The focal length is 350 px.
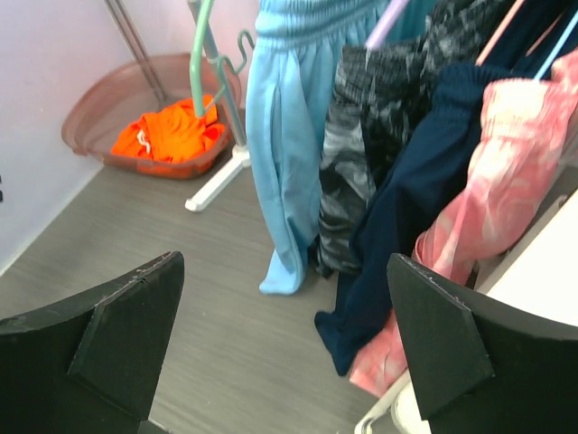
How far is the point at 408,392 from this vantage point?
179mm

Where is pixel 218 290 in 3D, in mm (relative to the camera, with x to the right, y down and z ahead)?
(-131, 134, 641)

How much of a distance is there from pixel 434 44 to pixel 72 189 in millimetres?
869

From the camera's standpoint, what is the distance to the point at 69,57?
0.82 metres

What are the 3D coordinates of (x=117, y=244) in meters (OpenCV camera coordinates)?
(-0.364, 0.059, 0.741)

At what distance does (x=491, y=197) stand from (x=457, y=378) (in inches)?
8.65

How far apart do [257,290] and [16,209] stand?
0.62 meters

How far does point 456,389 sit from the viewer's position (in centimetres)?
8.7

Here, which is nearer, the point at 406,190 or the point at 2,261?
the point at 406,190

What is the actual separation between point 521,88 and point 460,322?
0.23 metres

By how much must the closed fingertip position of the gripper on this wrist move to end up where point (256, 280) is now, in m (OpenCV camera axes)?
(-0.058, 0.098, 0.490)

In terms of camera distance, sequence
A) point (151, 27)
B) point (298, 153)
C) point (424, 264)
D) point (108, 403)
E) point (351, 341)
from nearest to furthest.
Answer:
point (108, 403) < point (424, 264) < point (298, 153) < point (351, 341) < point (151, 27)

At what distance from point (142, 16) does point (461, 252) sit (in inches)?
37.02

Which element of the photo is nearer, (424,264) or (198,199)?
(424,264)

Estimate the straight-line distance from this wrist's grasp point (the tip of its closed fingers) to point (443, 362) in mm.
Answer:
74

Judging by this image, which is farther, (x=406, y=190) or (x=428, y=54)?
(x=428, y=54)

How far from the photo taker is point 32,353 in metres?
0.06

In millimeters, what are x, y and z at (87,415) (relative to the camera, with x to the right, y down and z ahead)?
(-47, 46, 81)

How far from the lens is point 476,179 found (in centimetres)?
24.8

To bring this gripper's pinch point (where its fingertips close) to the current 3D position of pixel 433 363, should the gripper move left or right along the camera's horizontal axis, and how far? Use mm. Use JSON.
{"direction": "right", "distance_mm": 44}

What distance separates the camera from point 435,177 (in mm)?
279

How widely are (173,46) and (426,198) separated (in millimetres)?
864

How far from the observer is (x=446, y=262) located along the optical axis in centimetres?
28.6

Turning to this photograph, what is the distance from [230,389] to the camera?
21.22 inches

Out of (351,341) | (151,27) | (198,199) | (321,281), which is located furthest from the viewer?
(151,27)

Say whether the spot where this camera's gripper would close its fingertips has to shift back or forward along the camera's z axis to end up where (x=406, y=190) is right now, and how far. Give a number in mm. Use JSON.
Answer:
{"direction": "forward", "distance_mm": 137}

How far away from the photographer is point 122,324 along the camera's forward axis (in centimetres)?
9.5
